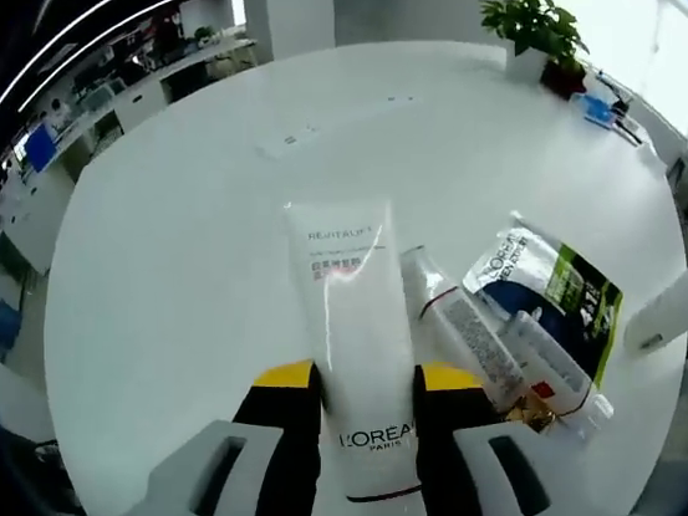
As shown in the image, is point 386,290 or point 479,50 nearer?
point 386,290

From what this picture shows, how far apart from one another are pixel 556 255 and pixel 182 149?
525mm

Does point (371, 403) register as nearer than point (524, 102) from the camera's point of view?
Yes

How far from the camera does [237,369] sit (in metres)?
0.161

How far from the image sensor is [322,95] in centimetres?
41.0

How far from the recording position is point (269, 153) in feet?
0.997

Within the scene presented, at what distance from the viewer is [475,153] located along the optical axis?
11.12 inches

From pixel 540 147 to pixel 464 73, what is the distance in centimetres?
37.2

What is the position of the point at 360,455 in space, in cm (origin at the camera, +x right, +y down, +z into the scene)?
(0.6, 8.5, 9.0)

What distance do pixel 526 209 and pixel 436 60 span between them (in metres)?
0.654

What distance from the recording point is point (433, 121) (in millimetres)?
332

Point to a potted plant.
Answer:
(539, 29)

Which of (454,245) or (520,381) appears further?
(454,245)

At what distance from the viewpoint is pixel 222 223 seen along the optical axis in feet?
0.790

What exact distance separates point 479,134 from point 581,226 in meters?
0.191

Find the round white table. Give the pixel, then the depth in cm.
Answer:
(183, 258), 22.0 cm

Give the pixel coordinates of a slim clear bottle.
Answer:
(464, 326)

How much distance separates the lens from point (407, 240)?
212mm

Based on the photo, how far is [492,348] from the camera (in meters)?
0.129

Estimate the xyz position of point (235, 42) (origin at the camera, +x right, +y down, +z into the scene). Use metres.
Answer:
(-0.970, -1.831, 1.551)
